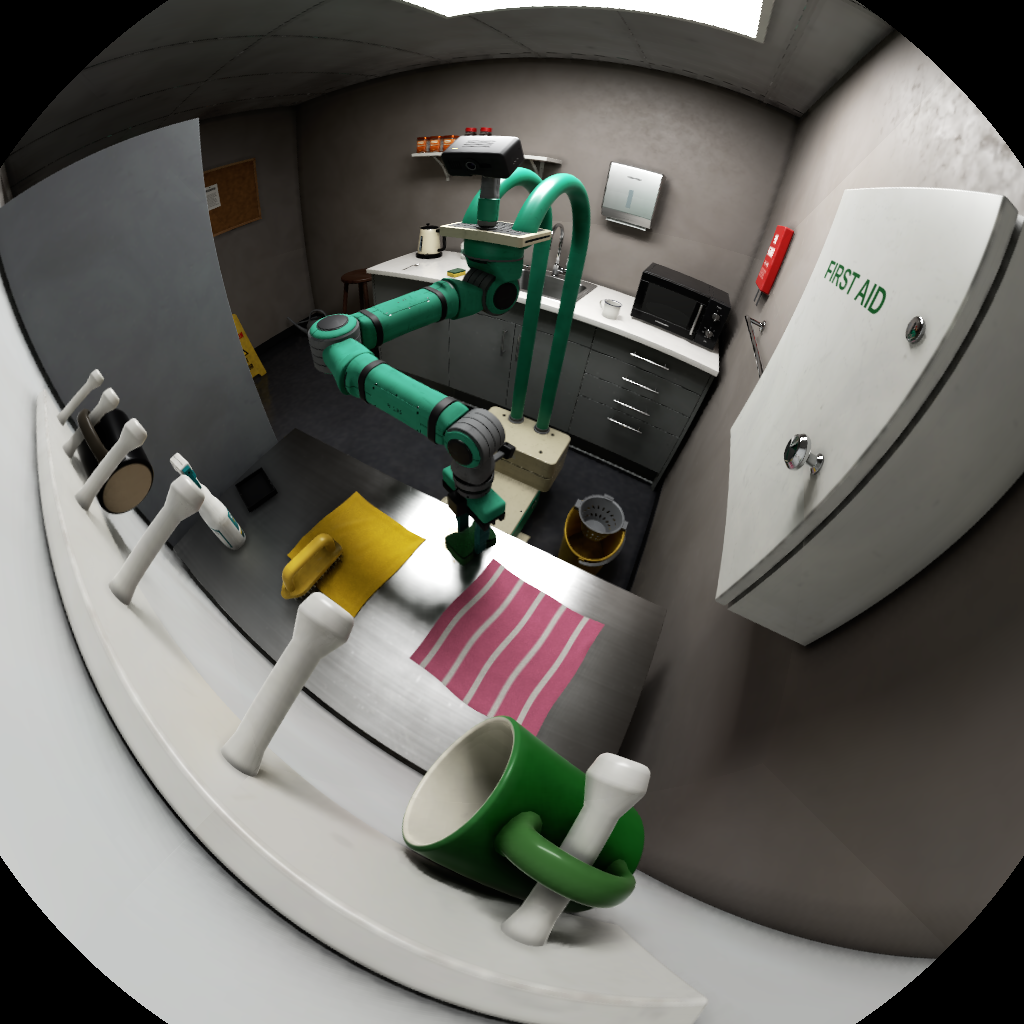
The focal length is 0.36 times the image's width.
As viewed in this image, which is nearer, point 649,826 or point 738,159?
point 649,826

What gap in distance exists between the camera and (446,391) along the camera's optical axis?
2492 millimetres

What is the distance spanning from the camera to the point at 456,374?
2.255 metres

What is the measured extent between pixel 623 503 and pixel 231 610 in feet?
6.426

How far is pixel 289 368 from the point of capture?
2662 millimetres

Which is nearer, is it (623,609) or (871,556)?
(871,556)

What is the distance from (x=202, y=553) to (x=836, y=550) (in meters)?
1.120

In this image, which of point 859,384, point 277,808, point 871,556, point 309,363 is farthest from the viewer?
point 309,363

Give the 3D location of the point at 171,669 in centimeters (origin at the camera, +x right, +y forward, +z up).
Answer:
(-16.6, 11.5, -7.7)

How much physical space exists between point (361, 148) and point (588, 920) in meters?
3.522

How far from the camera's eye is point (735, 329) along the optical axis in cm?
146.8

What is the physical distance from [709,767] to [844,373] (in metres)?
0.509

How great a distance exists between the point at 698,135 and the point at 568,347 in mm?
1471

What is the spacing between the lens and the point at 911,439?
14.4 centimetres

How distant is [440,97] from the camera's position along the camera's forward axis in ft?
4.122

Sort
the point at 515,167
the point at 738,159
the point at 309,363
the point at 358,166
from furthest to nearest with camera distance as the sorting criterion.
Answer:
1. the point at 309,363
2. the point at 358,166
3. the point at 738,159
4. the point at 515,167

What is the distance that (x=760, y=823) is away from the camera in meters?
0.226

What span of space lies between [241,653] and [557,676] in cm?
53.4

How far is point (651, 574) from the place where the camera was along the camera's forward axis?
1.390 meters

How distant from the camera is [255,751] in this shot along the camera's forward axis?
9.5cm

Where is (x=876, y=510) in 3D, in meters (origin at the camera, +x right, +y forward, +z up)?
(0.285, 0.191, 0.001)

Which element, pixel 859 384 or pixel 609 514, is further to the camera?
pixel 609 514

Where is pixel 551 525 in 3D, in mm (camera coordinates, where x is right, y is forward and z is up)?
(208, 1954, -71)
